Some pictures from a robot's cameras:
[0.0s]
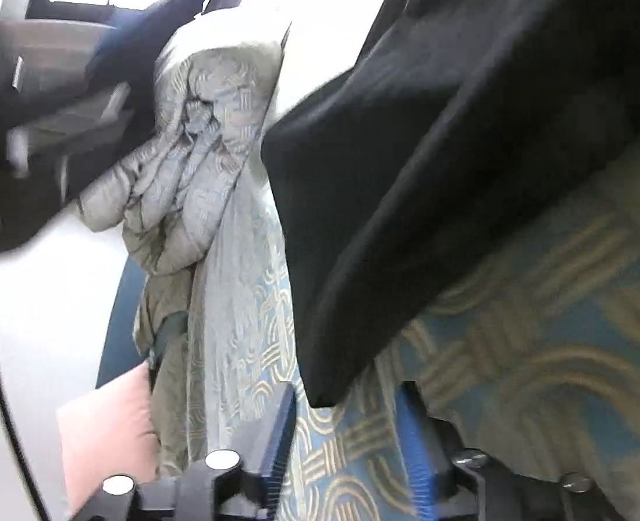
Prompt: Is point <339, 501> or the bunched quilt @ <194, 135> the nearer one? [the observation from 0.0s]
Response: Point <339, 501> is nearer the lens.

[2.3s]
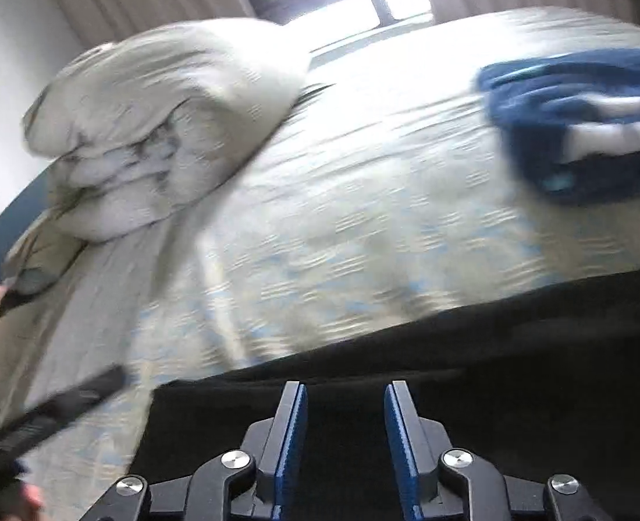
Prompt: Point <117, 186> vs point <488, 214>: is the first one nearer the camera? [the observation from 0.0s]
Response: no

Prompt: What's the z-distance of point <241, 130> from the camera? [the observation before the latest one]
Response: It's 0.612 meters away.

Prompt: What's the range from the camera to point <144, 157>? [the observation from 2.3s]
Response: Roughly 0.613 meters from the viewpoint.

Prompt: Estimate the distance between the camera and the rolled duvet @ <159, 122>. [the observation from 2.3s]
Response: It's about 0.526 meters away.

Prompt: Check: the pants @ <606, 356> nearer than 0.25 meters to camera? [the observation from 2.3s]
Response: yes

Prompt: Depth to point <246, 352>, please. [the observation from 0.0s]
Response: The camera is 0.375 meters from point <246, 352>.

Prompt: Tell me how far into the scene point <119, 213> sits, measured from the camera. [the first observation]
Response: It's about 0.791 meters away.

